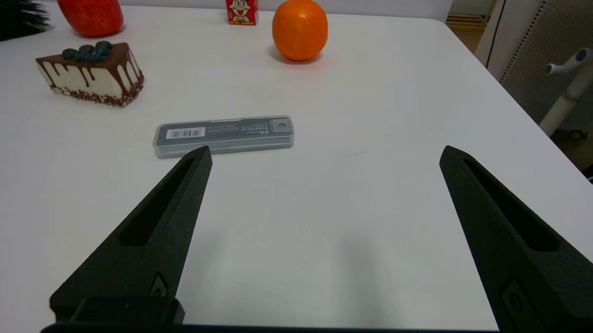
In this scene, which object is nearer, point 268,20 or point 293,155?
point 293,155

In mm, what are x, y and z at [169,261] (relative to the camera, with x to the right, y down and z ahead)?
(-30, 26, 90)

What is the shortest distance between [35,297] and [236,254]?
13.4cm

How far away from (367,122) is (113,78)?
26.6cm

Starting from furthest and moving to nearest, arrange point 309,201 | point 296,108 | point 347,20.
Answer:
1. point 347,20
2. point 296,108
3. point 309,201

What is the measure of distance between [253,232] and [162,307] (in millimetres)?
155

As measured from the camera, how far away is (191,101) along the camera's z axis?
0.333m

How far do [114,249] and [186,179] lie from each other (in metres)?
0.037

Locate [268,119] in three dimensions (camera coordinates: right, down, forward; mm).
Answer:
(0, -56, 292)

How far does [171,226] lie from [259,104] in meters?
0.254

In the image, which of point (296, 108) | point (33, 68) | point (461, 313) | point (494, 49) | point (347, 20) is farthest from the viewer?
point (494, 49)

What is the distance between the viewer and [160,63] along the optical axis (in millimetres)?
395

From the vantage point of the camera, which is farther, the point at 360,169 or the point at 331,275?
the point at 360,169

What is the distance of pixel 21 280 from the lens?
0.626 ft

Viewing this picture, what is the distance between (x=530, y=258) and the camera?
7.7 cm

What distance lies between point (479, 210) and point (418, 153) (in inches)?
7.50

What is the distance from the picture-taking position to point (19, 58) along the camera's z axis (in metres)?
0.412

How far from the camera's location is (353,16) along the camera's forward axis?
0.524m

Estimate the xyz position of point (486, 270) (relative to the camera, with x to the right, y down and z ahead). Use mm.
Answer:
(74, 32, 96)

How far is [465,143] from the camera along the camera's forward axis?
287 millimetres

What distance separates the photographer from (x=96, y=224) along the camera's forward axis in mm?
221

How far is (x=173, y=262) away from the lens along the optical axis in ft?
0.306

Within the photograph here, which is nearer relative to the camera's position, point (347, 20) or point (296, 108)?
point (296, 108)
